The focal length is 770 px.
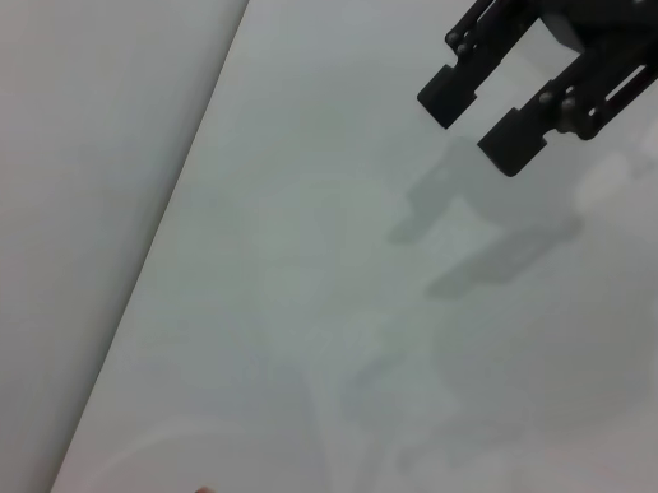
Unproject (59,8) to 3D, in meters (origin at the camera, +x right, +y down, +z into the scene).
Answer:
(-0.153, -0.135, 0.443)

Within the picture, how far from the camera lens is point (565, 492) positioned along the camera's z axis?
330mm

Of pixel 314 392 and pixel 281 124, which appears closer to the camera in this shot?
pixel 314 392

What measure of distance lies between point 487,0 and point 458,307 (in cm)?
14.5

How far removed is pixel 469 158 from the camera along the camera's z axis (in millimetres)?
439

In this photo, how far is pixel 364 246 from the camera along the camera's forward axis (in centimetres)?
43.1

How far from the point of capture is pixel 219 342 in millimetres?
430

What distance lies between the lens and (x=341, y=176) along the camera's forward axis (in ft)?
1.522

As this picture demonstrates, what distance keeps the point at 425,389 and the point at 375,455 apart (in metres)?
0.040

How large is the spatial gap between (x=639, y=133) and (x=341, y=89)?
0.181m

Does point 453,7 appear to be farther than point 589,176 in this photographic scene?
Yes

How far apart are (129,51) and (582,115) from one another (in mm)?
314

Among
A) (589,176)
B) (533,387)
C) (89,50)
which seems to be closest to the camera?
(533,387)

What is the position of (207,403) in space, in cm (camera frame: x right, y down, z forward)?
(-6.5, 8.4, 41.1)

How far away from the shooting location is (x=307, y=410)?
38.9cm

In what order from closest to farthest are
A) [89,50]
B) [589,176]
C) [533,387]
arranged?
[533,387] → [589,176] → [89,50]

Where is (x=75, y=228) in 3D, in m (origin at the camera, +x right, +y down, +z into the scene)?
(-0.151, -0.011, 0.458)

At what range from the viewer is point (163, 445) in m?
0.407

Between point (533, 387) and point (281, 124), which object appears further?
point (281, 124)

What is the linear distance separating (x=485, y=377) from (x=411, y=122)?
0.557ft

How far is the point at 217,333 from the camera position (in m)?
0.434

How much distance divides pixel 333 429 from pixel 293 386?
0.109 feet

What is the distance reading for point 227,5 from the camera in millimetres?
586
